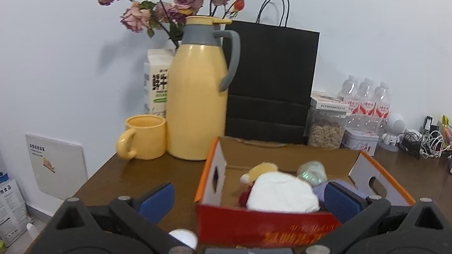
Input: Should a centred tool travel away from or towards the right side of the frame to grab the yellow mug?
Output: Away from
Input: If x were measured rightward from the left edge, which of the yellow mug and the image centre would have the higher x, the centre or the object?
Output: The centre
